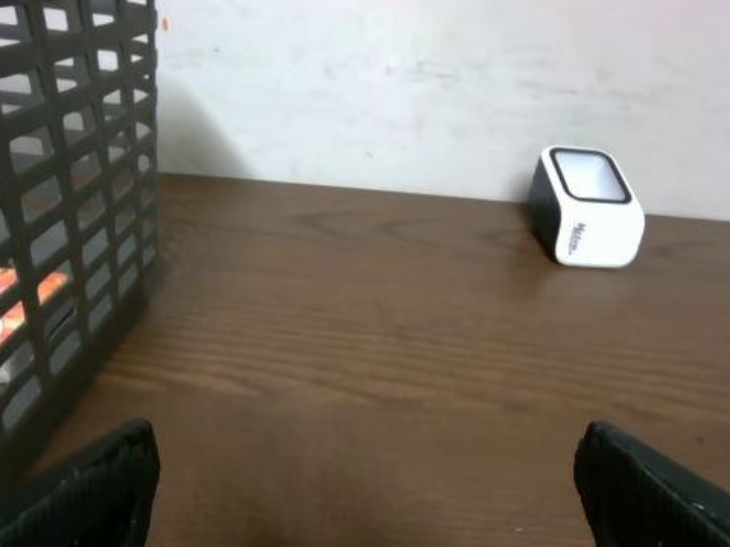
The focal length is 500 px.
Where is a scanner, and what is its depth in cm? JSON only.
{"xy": [586, 205], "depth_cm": 46.5}
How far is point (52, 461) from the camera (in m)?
0.262
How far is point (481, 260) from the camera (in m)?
0.481
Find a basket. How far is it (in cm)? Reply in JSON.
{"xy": [11, 228], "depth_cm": 20.8}
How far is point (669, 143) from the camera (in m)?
0.579
